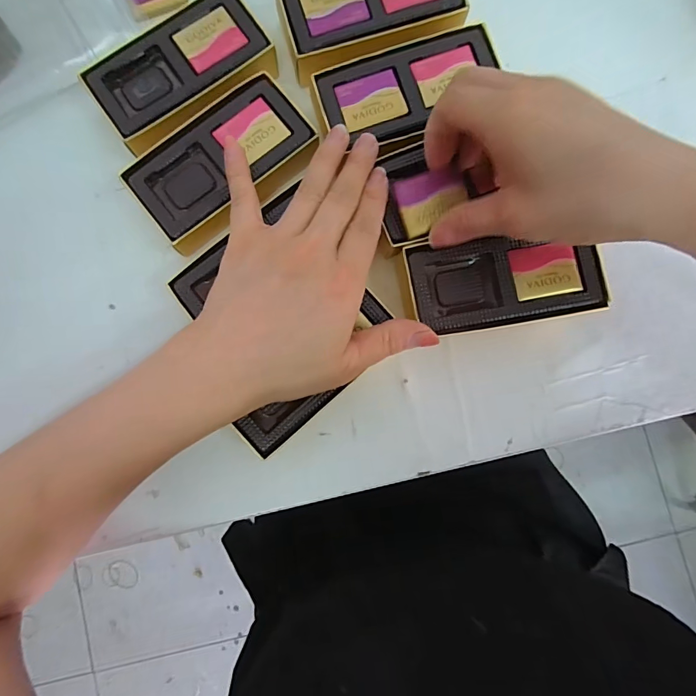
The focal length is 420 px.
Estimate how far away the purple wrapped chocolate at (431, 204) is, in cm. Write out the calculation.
Edges: (398, 212), (466, 188)
Real span ≈ 4.2 cm
Apparent span = sqrt((466 - 398)^2 + (212 - 188)^2) = 72 px
Distance from the camera = focal length * real span / apparent span = 420 * 4.2 / 72 = 24.5 cm
